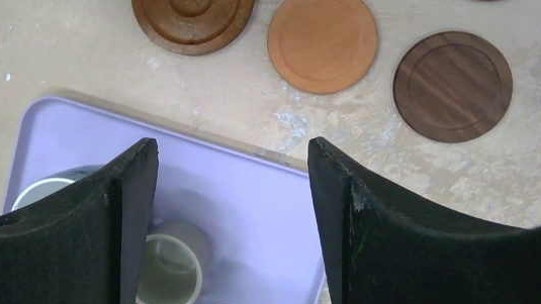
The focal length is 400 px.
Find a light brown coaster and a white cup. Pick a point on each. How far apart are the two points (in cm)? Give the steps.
Light brown coaster: at (324, 28), depth ≈ 33.2 cm
White cup: at (173, 283), depth ≈ 34.8 cm
Difference in the image plane ≈ 25.6 cm
Depth difference = 34.8 - 33.2 = 1.6 cm
Total distance = √(difference in the image plane² + depth difference²) = √(25.6² + 1.6²) = 25.6 cm
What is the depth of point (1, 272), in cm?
5.2
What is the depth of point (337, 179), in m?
0.106
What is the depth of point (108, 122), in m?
0.371
